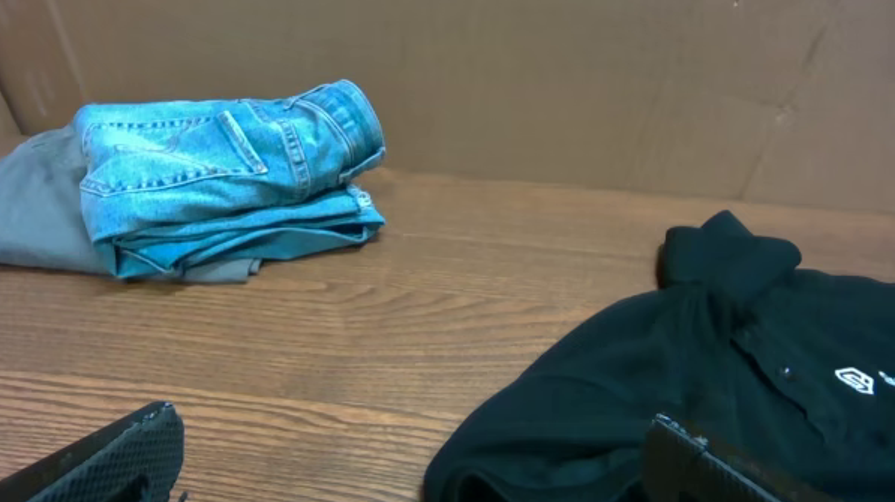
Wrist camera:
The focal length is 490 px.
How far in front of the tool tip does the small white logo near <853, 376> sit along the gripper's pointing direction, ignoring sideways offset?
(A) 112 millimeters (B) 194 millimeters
B
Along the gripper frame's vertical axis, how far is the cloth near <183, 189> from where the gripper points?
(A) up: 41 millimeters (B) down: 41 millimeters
B
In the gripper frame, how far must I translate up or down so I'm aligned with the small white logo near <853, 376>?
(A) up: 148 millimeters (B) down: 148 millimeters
B
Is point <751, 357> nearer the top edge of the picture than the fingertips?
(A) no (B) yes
B
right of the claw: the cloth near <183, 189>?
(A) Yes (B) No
B
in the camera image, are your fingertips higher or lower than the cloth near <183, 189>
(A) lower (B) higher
A
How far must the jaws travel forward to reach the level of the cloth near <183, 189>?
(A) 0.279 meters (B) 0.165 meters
A
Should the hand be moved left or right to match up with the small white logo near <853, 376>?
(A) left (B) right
B
